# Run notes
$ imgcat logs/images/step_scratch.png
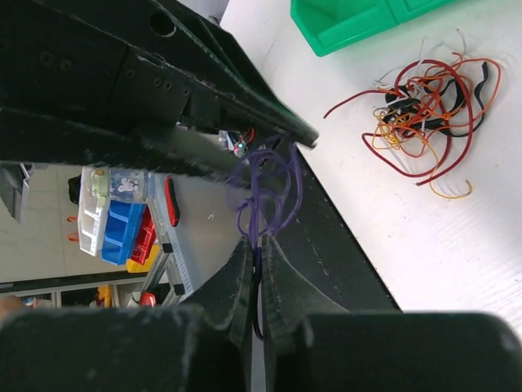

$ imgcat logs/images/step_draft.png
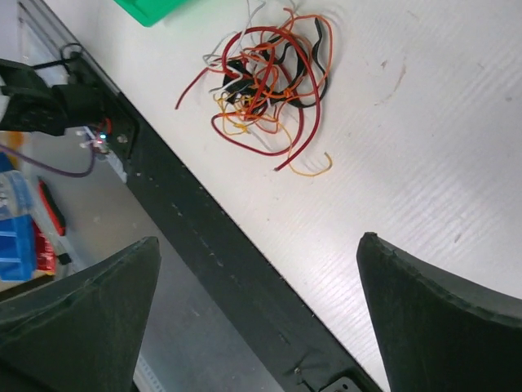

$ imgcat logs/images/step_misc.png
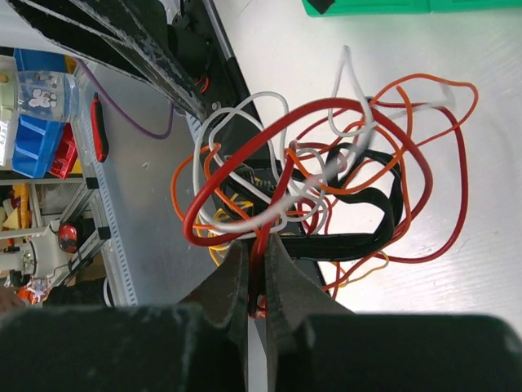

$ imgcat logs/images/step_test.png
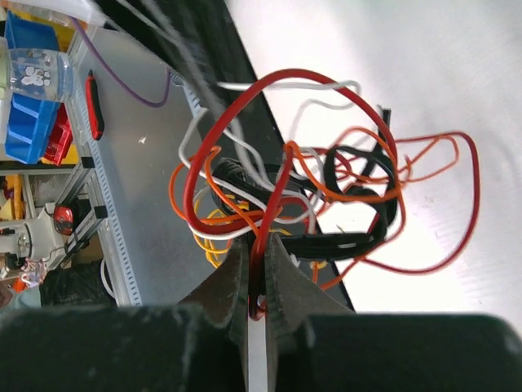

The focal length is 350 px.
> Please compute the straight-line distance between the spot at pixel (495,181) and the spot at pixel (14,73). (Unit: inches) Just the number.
36.2
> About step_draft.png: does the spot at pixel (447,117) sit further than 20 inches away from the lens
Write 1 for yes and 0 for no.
0
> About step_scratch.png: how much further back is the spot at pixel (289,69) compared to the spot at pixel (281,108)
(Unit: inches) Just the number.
16.1
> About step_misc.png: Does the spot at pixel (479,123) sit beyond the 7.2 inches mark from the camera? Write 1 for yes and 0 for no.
1
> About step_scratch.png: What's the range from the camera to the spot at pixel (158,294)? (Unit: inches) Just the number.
39.3
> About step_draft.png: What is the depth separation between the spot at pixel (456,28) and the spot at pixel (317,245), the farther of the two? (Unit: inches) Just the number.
4.7
